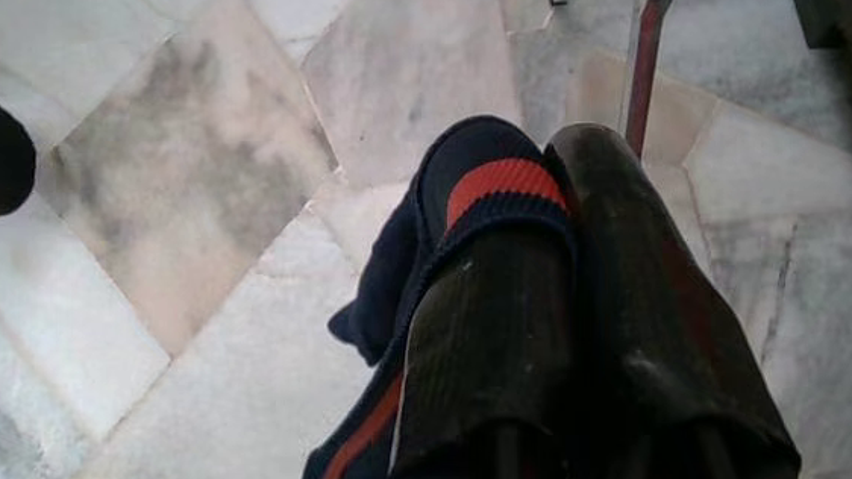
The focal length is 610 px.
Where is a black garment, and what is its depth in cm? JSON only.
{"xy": [8, 147], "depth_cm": 69.3}
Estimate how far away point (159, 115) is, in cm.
79.1
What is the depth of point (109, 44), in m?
0.831
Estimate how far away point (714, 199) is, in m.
0.766
